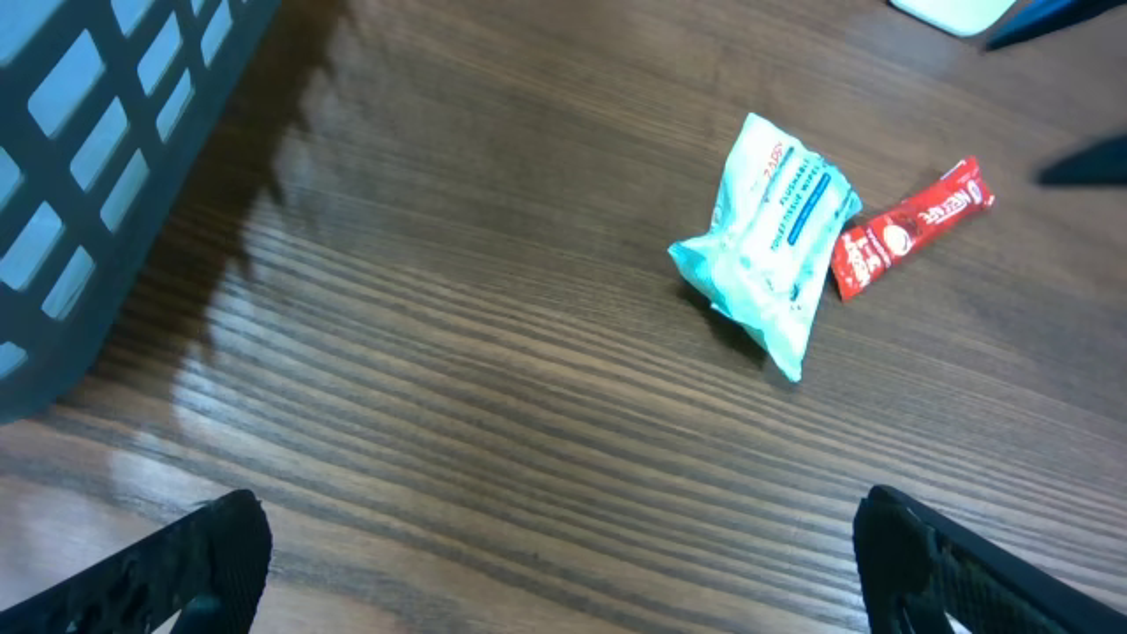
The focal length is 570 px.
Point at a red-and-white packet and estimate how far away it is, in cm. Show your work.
Location: (874, 245)
Endpoints: (895, 207), (920, 245)
Size in the image = √((920 − 895)² + (245 − 207)²) = 45 px
Real size ≈ 2.6 cm
Depth = focal length × real size ÷ size in the image = 570 × 2.6 ÷ 45 = 32.9 cm
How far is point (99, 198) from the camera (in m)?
0.164
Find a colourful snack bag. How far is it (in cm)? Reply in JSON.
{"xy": [758, 263], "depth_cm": 25.8}
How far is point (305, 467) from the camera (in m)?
0.208
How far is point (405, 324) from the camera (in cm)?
23.8
